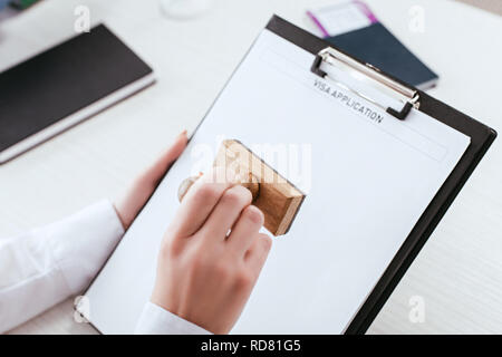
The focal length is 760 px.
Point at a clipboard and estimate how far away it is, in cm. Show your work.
Pixel: (397, 113)
Endpoints: (86, 293), (467, 116)
Apparent size = √((467 − 86)² + (293 − 116)²) = 420 px
Real size ≈ 31.6 cm
Distance from the camera = focal length × real size ÷ apparent size = 760 × 31.6 ÷ 420 = 57.2 cm
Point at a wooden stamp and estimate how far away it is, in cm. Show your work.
Pixel: (259, 185)
Endpoints: (216, 154), (296, 214)
Apparent size = √((296 − 216)² + (214 − 154)²) = 100 px
Real size ≈ 8.0 cm
Distance from the camera = focal length × real size ÷ apparent size = 760 × 8.0 ÷ 100 = 60.8 cm
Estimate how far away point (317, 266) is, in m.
0.596
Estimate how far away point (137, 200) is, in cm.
68.4
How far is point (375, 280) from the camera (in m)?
0.571
